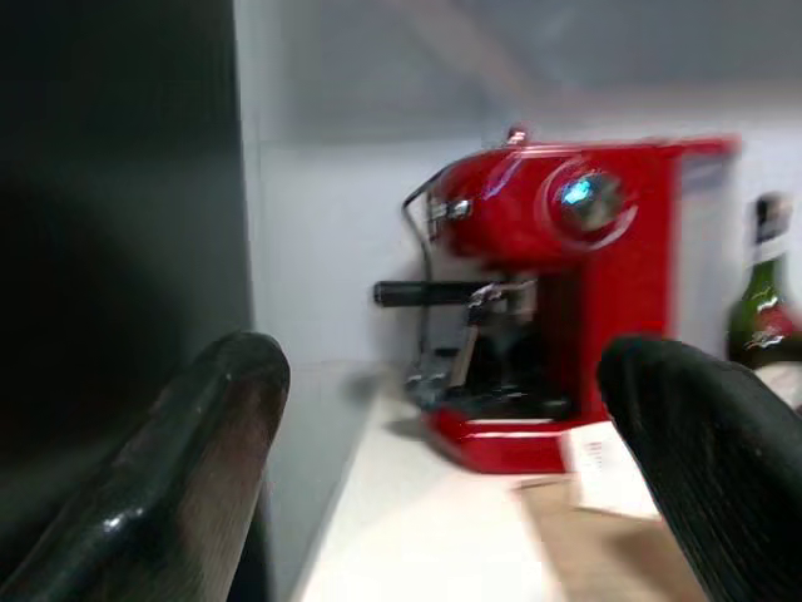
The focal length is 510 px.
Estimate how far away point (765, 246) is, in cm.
54.0
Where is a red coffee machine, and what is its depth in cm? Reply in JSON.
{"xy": [572, 225], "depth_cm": 40.5}
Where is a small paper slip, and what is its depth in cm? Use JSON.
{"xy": [603, 469], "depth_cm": 41.3}
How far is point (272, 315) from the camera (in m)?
0.65
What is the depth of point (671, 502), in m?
0.08
